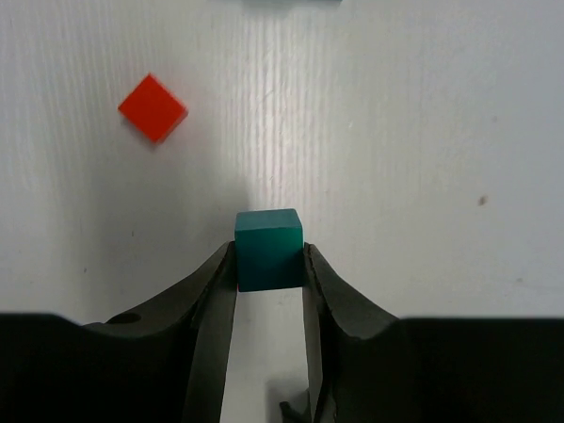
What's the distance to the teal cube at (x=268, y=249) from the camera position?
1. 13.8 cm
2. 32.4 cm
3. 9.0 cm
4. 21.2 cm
1
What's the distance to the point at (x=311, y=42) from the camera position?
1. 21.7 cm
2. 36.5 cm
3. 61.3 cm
1
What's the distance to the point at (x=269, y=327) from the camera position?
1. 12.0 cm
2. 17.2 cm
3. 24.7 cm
3
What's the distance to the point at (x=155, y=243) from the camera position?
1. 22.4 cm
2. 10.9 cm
1
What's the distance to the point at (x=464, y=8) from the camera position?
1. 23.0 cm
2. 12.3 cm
1
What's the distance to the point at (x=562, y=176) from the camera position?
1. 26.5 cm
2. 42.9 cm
1
